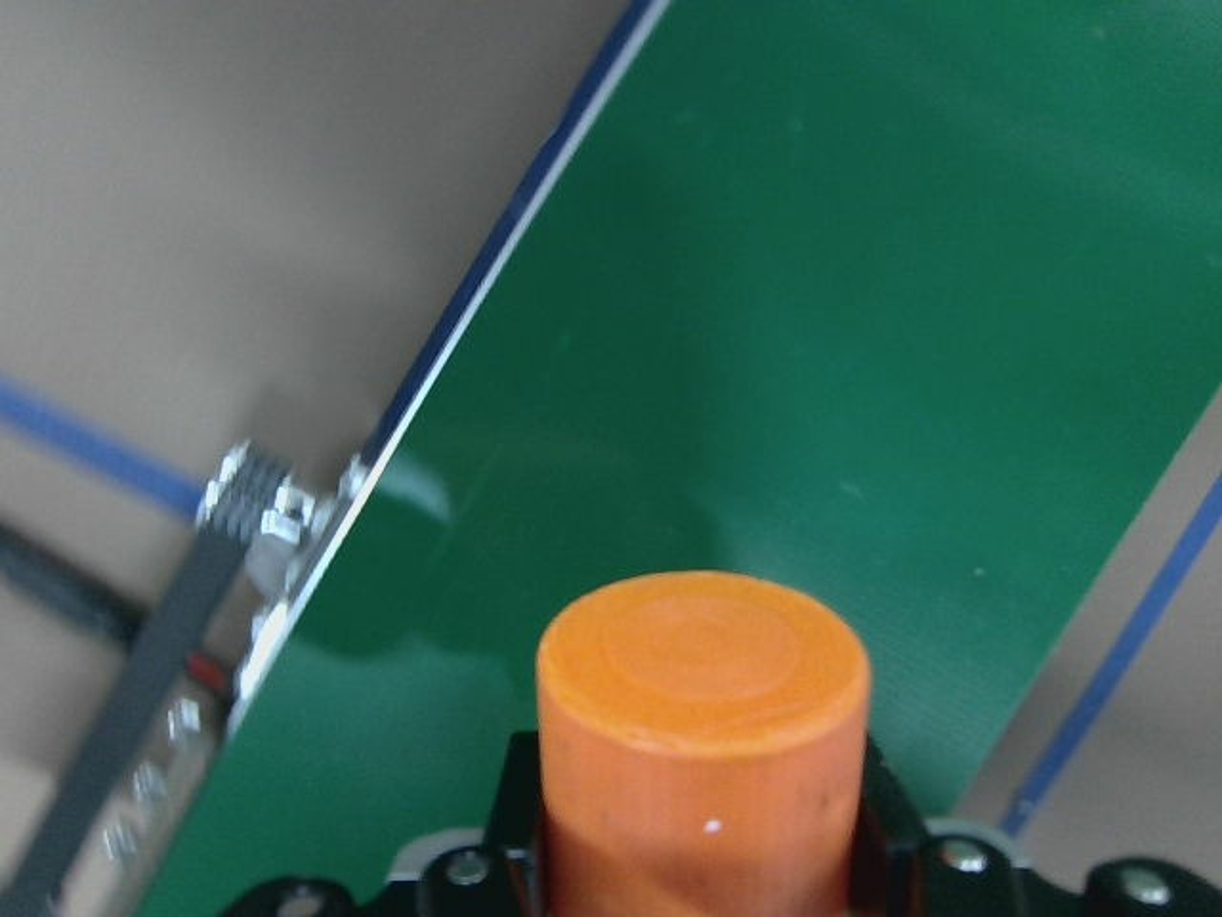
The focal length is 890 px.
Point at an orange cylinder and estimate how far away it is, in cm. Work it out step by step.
Location: (707, 696)
Edges: (541, 744), (863, 744)
Span in the image = 863 − 541 = 322 px
Physical span ≈ 4.4 cm
Depth = focal length × physical span / span in the image = 890 × 4.4 / 322 = 12.2 cm
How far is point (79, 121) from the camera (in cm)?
20.7
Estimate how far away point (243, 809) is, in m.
0.167
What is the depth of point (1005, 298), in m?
0.167
